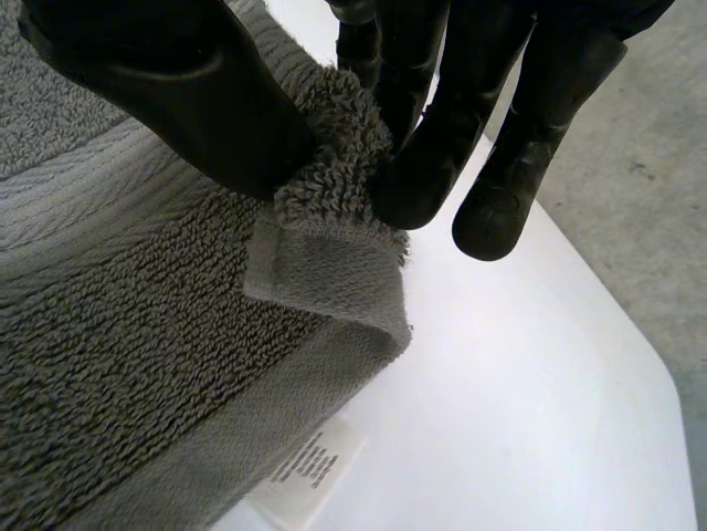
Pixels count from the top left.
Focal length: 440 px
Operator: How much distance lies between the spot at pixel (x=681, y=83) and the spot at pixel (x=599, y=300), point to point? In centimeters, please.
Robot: ~23.8 centimeters
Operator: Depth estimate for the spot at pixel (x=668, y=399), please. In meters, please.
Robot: ~0.475 meters
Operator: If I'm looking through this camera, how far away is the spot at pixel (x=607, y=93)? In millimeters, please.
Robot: ~475 millimeters
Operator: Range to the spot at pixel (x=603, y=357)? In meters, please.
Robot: ~0.403 meters
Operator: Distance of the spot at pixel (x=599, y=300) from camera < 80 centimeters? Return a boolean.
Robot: true
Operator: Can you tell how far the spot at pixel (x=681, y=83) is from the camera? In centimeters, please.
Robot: ~44.0 centimeters
